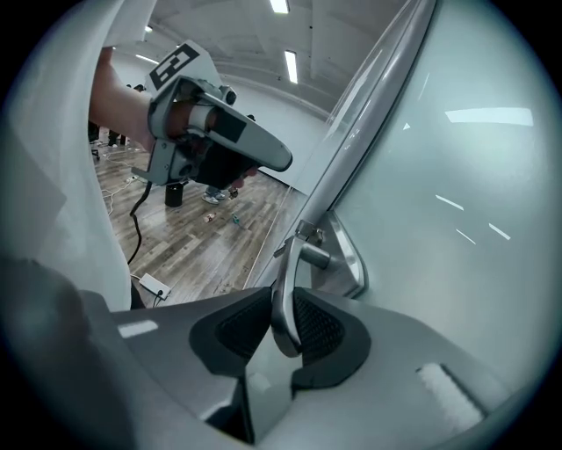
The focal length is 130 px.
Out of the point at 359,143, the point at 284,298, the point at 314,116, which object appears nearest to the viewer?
the point at 284,298

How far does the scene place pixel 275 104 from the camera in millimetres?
2813

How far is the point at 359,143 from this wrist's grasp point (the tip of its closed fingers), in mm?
256

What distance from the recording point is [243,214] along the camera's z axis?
1.921 m

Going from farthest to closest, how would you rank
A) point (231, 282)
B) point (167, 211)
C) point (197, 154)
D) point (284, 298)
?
point (167, 211) > point (231, 282) > point (197, 154) > point (284, 298)

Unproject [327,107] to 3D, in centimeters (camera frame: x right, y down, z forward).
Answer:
(108.8, -285.0, 258.6)

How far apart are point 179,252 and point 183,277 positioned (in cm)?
26.3

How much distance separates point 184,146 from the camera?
0.119 meters

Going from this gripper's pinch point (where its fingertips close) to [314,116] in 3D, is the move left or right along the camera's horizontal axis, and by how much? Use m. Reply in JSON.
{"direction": "right", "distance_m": 0.809}

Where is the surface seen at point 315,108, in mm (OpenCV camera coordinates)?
(821, -2889, 2696)

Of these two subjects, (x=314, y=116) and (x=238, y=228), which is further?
(x=314, y=116)

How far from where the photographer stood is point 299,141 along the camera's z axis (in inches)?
123.17

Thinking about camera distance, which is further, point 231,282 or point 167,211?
point 167,211

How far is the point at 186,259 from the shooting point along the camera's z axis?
3.330 feet

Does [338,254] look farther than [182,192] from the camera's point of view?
No

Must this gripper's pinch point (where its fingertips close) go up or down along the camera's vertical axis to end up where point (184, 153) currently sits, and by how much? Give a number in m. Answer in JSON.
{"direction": "up", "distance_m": 0.131}

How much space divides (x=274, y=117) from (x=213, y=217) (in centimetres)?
312.9

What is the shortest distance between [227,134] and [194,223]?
5.296 feet

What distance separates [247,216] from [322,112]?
3.200 metres

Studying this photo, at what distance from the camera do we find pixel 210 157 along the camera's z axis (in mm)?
144

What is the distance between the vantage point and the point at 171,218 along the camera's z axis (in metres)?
1.260

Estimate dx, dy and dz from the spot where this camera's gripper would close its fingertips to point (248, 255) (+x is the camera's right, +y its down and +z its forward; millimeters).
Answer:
(-369, 310, 1282)

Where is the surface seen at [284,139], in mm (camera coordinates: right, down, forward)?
(18, -2201, 3172)

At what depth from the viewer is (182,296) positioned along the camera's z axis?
77.4cm

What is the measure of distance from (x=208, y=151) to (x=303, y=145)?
3.617 meters

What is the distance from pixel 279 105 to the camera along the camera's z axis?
282.1 centimetres

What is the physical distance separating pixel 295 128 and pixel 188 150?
12.310 feet
